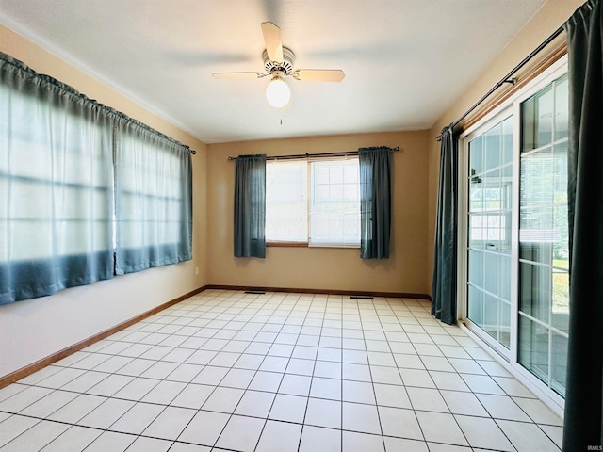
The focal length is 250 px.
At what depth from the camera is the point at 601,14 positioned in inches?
42.9

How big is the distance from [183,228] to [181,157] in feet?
3.42

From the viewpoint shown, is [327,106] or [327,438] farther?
[327,106]

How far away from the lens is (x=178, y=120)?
3436mm

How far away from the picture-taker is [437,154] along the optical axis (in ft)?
11.2

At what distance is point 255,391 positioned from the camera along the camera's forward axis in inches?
66.0

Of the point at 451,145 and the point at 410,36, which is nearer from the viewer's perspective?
the point at 410,36

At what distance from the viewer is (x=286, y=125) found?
3594mm

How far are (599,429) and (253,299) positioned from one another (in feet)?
11.1

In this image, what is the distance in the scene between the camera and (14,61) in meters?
1.72

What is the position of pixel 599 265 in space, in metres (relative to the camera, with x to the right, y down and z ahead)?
(1.32, 0.17, 1.09)

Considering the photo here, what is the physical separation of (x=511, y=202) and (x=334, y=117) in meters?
2.21

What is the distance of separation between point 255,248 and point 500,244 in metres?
3.23

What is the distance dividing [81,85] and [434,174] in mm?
4154

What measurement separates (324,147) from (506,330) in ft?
10.5

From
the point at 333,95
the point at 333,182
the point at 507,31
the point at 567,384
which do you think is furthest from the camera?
the point at 333,182

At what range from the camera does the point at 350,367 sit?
6.42ft

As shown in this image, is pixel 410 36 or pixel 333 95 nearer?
pixel 410 36

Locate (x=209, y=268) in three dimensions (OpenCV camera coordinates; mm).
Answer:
(-1656, 773, 4422)

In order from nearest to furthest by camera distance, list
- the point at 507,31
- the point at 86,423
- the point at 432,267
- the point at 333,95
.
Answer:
the point at 86,423
the point at 507,31
the point at 333,95
the point at 432,267

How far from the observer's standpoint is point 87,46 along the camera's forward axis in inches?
78.1

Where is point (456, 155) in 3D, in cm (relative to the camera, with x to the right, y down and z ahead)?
(176, -80, 279)

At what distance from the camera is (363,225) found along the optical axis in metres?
3.77
